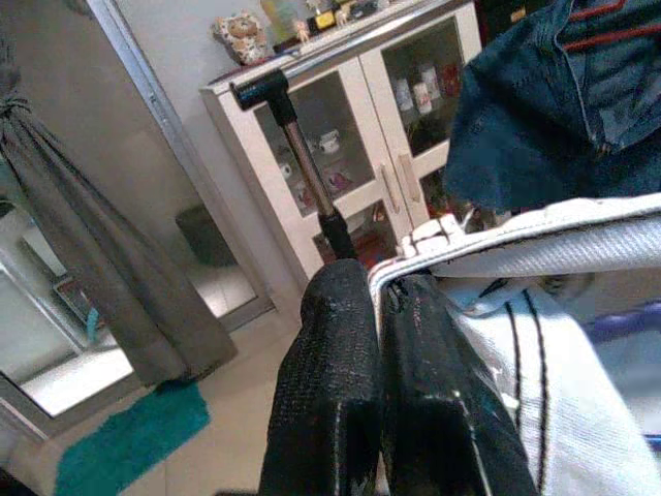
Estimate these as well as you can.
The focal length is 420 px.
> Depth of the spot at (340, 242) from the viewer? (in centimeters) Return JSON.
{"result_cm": 51.2}
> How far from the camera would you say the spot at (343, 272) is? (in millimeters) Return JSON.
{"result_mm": 84}
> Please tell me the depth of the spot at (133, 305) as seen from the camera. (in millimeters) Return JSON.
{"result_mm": 1160}
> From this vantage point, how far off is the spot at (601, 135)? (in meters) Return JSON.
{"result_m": 0.583}
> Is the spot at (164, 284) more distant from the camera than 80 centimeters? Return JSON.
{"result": true}
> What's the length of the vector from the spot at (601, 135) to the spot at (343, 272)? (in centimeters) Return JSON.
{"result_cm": 64.2}
